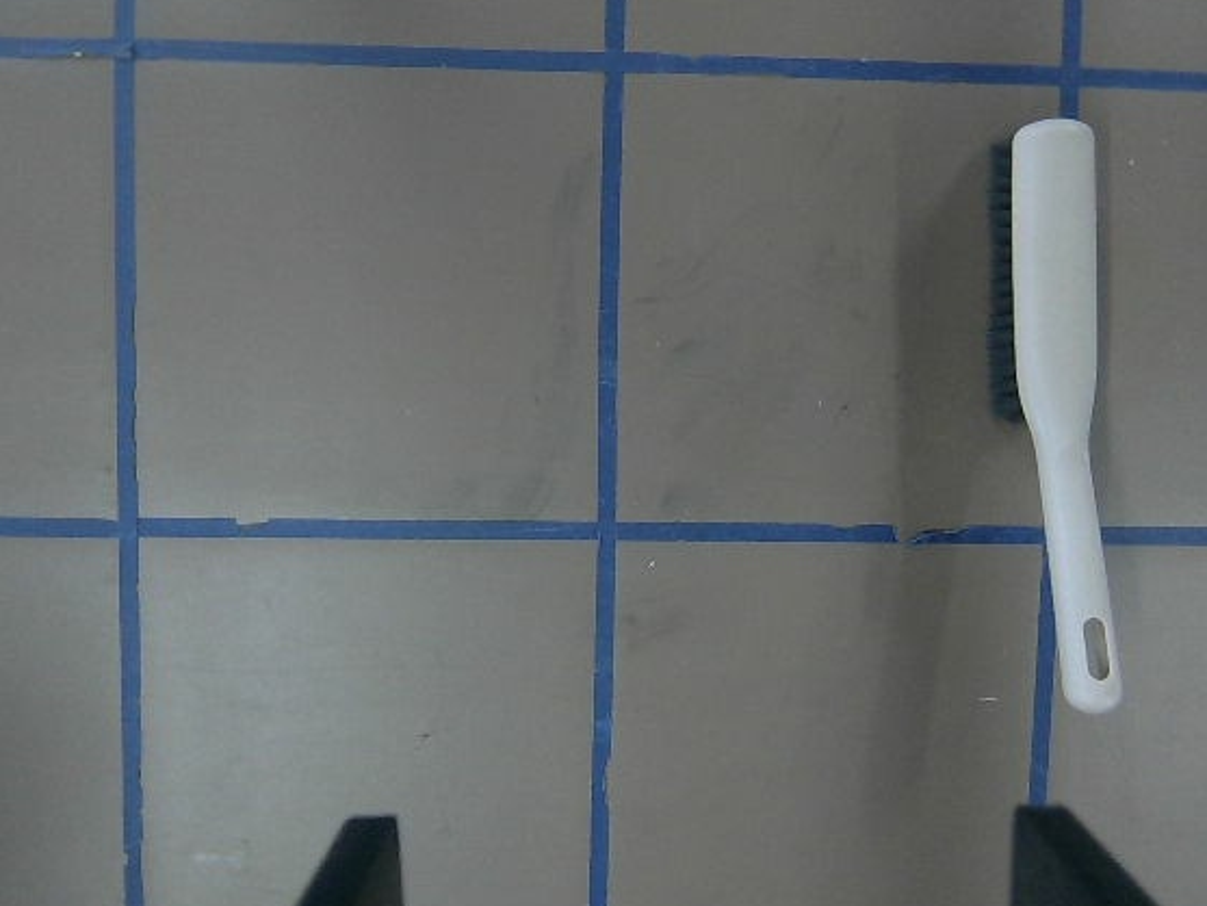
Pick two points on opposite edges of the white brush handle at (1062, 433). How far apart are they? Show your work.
Physical size ~ 28.0 cm
Edge pixels: (1048, 120), (1076, 706)
Apparent size = sqrt((1076 - 1048)**2 + (706 - 120)**2) = 587 px
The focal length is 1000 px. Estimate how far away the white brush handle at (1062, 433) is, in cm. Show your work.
Depth = focal length * physical size / apparent size = 1000 * 28.0 / 587 = 47.7 cm
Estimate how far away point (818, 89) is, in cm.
51.6
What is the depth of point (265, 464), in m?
0.52
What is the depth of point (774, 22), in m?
0.51
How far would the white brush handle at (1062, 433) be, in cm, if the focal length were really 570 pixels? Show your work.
Depth = focal length * physical size / apparent size = 570 * 28.0 / 587 = 27.2 cm
